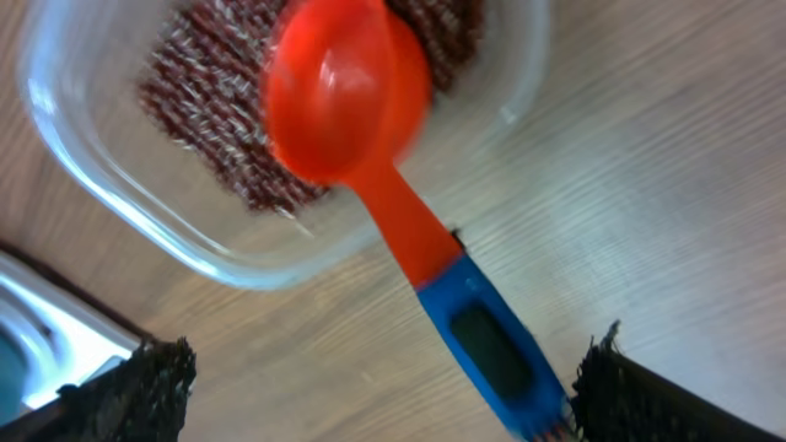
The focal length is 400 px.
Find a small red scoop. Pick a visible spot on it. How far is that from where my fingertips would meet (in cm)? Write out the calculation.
Where the fingertips would meet: pixel (388, 365), depth ~ 9.5 cm
Small red scoop: pixel (348, 80), depth ~ 13.1 cm
Ahead = object depth - fingertip depth = 13.1 - 9.5 = 3.6 cm
Right of the fingertips ~ -1.3 cm
Down from the fingertips ~ -8.0 cm
Straight-line distance = sqrt(ahead**2 + right**2 + down**2) = sqrt(3.6**2 + (-1.3)**2 + (-8.0)**2) = 8.9 cm
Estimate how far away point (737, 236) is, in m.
0.204
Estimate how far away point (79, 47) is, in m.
0.195
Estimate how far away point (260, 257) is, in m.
0.251
